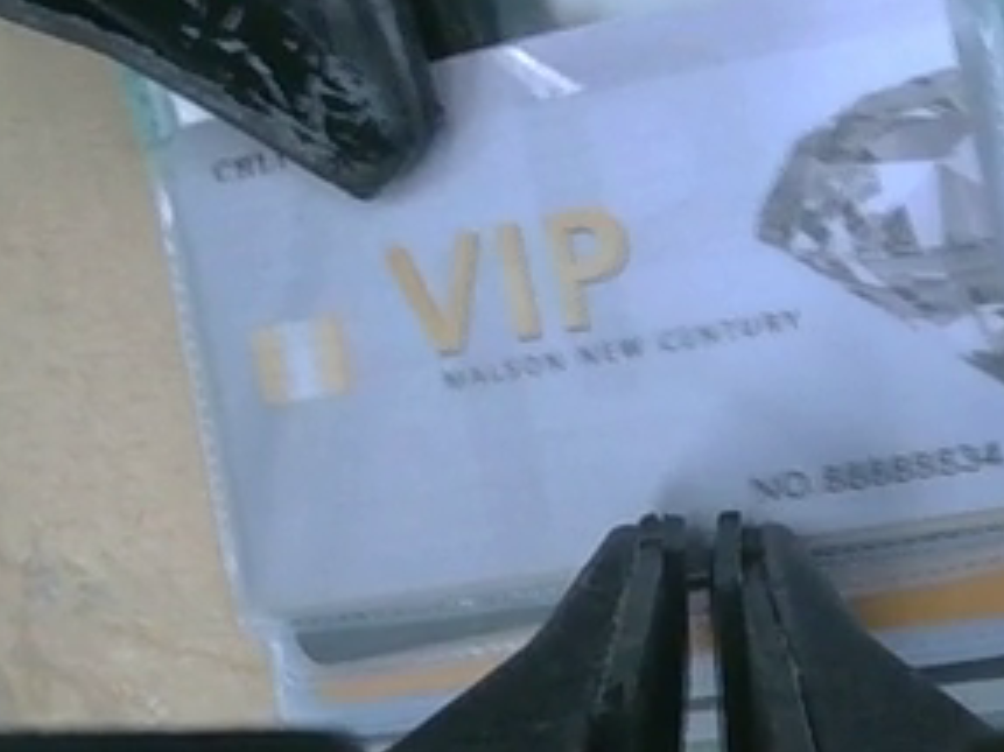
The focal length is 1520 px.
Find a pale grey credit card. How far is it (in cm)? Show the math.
Position in the image: (662, 306)
Endpoints: (210, 377), (997, 228)
Apparent span = √((997 - 210)² + (377 - 228)²) = 801 px
Physical span ≈ 8.5 cm
Depth = focal length × physical span / apparent span = 1520 × 8.5 / 801 = 16.1 cm
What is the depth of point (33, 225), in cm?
19.7
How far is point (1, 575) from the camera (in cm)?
20.5
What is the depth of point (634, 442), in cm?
15.3
